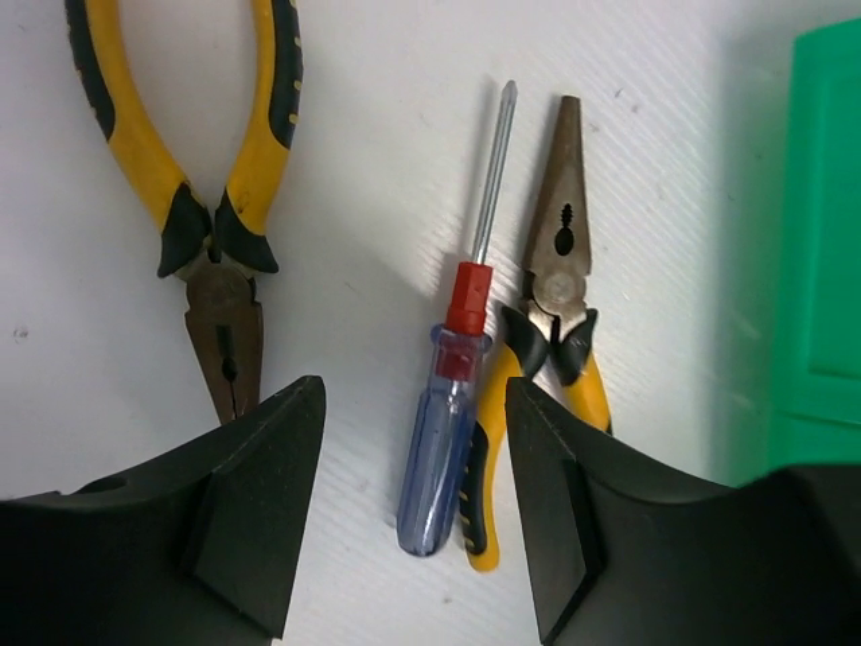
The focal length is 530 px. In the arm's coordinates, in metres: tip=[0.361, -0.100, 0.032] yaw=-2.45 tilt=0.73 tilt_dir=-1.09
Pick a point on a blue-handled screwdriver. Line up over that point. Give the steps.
Blue-handled screwdriver: pixel (451, 404)
Spot straight below the gripper: (400, 362)
Error right in the picture ≈ 0.016 m
Error up in the picture ≈ -0.012 m
Picture right, in the arm's axes = (cos(yaw), sin(yaw)) = (cos(-2.45), sin(-2.45)) = (-0.770, -0.638)
Picture up, in the arm's axes = (-sin(yaw), cos(yaw)) = (0.638, -0.770)
Move = error right × picture right + error up × picture up = 0.016 × (-0.770, -0.638) + (-0.012) × (0.638, -0.770) = (-0.020, -0.001) m
New position = tip + move = (0.361, -0.100) + (-0.020, -0.001) = (0.341, -0.101) m
Length of the move = √((-0.020)² + (-0.001)²) = 0.02002 m
Lined up before moving (within 0.02 m)? 0.02002 ≥ 0.02, so no
